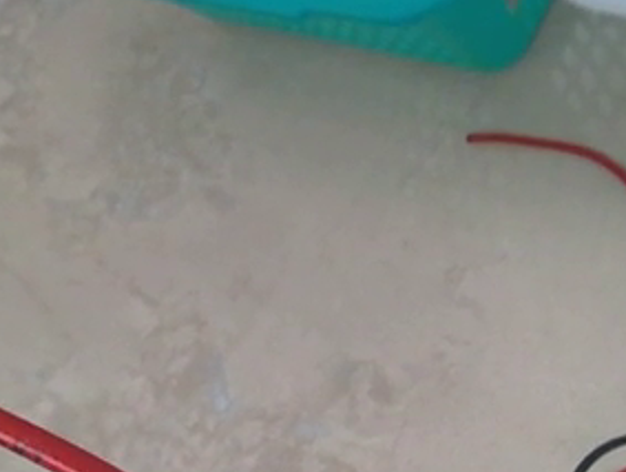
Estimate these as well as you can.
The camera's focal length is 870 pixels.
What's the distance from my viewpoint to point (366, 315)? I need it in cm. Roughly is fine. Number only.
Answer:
37
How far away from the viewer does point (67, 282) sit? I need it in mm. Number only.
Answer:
475
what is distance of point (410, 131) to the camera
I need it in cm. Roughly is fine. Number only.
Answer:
40
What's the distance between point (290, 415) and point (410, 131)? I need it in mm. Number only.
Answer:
136
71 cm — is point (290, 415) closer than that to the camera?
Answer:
Yes.
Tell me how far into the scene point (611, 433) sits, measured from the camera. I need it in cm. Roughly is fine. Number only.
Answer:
31
